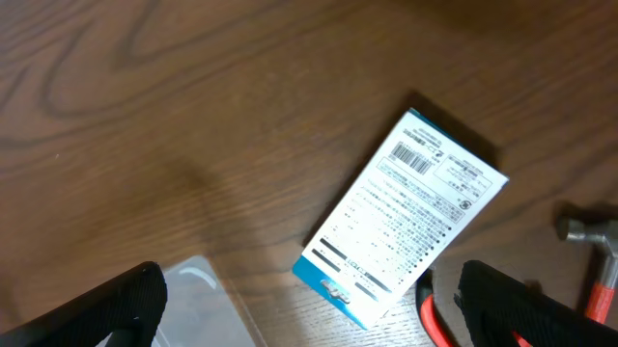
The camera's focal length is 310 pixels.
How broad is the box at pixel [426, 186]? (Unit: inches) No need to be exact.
3in

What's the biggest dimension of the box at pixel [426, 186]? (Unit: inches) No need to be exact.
6in

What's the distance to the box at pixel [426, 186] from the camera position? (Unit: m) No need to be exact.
0.21m

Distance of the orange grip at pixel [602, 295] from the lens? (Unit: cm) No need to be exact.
20cm

